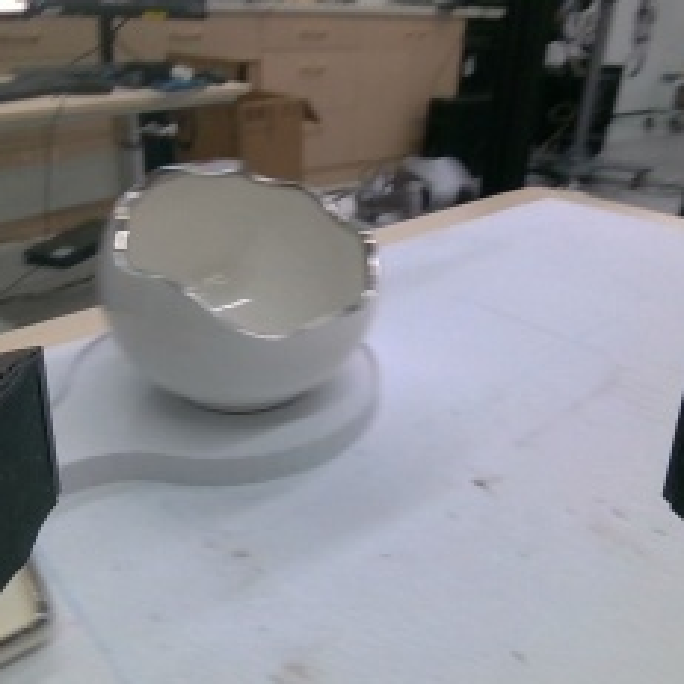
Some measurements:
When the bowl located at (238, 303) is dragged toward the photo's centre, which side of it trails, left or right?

left

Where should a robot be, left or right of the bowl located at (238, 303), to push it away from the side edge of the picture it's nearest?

left

